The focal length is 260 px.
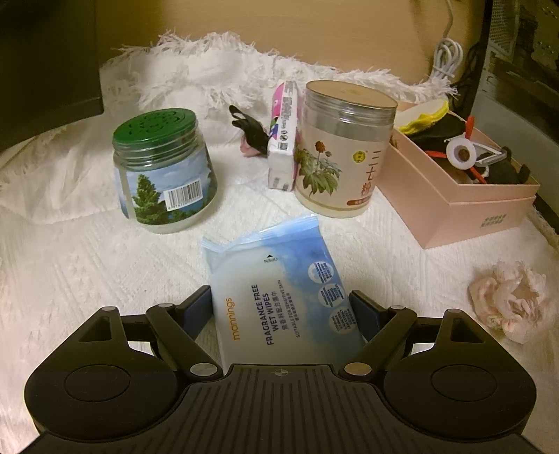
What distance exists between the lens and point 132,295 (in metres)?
0.149

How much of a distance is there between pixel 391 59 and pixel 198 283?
41.9 centimetres

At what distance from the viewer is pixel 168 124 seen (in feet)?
0.504

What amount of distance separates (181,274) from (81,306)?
0.081 meters

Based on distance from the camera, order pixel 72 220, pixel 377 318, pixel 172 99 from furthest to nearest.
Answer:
1. pixel 172 99
2. pixel 72 220
3. pixel 377 318

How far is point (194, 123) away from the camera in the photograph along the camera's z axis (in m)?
0.164

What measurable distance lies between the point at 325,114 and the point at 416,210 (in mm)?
112

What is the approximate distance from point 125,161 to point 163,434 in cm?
16.2

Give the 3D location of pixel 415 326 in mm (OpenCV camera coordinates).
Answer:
(49, 33, 81)

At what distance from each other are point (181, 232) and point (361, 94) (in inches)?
6.76

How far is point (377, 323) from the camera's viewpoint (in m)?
0.105

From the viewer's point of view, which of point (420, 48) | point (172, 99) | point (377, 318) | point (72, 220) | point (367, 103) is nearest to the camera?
point (377, 318)

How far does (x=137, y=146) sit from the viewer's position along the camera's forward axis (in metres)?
0.139

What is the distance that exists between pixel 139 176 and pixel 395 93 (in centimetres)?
37.4

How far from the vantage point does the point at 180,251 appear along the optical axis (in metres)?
0.179

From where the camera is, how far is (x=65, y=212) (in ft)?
0.654

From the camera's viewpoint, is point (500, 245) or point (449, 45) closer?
point (500, 245)

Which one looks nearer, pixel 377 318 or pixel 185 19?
pixel 377 318

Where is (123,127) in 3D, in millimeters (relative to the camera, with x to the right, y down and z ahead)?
(-115, -78, 155)

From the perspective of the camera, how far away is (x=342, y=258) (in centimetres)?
18.4

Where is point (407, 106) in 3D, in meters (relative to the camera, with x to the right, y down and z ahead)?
(0.174, -0.174, 0.297)

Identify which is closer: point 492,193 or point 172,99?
point 492,193

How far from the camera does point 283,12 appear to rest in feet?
0.823
